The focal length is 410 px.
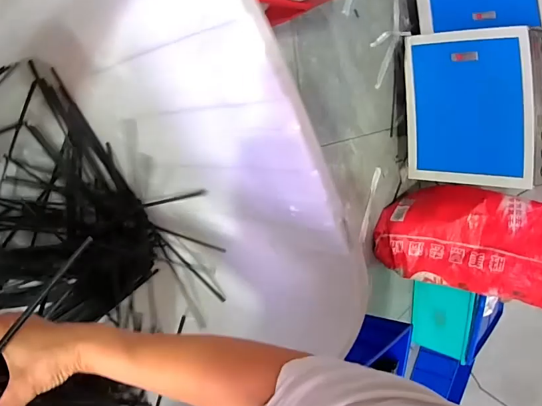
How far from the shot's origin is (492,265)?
1.115 meters

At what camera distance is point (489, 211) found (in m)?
1.130

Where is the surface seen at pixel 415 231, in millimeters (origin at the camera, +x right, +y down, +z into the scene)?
(466, 97, 1262)

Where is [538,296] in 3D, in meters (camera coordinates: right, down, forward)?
(0.828, 0.303, 1.043)

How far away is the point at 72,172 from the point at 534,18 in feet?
4.264

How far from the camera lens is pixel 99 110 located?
0.557 meters

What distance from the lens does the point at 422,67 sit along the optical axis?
3.662ft

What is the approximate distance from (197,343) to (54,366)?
11.6cm

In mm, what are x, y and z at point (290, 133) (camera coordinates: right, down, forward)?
(19, -64, 377)

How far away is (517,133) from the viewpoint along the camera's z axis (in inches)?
38.01

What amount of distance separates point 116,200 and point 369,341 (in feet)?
2.557

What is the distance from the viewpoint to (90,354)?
283 millimetres

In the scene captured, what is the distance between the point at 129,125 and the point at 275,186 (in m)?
0.239

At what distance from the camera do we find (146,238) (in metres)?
0.682

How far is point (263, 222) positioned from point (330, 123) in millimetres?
693

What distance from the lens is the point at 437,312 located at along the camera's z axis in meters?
1.545

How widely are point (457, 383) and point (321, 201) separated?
1780mm

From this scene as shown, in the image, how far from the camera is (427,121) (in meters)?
1.155
